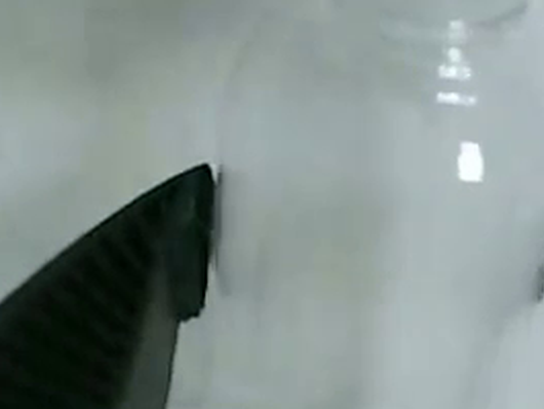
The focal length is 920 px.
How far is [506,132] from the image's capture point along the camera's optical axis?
14.4 cm

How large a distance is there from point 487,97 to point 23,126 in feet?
0.231

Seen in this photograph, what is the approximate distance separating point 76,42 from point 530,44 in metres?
0.068

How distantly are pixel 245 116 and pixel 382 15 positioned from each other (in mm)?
26

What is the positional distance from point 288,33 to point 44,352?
0.060 m

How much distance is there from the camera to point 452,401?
0.535ft

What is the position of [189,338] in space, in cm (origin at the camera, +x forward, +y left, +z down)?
(15.3, 1.3, 2.1)

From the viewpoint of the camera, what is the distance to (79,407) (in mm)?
95

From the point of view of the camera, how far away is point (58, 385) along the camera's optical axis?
97mm

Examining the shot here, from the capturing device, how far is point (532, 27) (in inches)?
5.47

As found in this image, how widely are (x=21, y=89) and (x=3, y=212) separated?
0.065 feet

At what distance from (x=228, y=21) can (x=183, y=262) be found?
0.036 m

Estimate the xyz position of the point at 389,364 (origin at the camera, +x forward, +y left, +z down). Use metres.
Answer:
(0.157, -0.020, 0.026)

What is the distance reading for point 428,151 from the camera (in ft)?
0.466

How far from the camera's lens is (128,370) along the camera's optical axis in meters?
0.102

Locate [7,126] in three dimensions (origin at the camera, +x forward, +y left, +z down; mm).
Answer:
(137, 39, -12)

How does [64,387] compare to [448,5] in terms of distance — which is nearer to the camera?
[64,387]

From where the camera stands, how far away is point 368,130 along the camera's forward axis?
0.460 feet

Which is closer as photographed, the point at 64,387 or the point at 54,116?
the point at 64,387

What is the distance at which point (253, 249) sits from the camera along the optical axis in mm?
146
